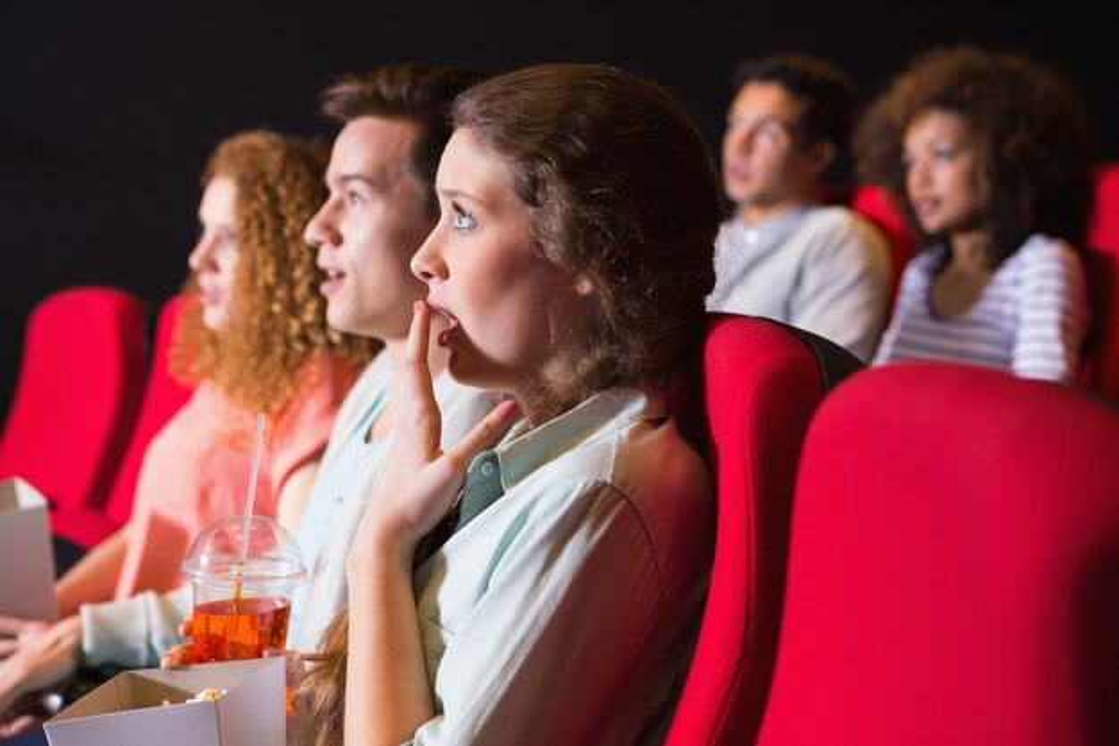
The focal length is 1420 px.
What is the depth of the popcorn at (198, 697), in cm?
108.1
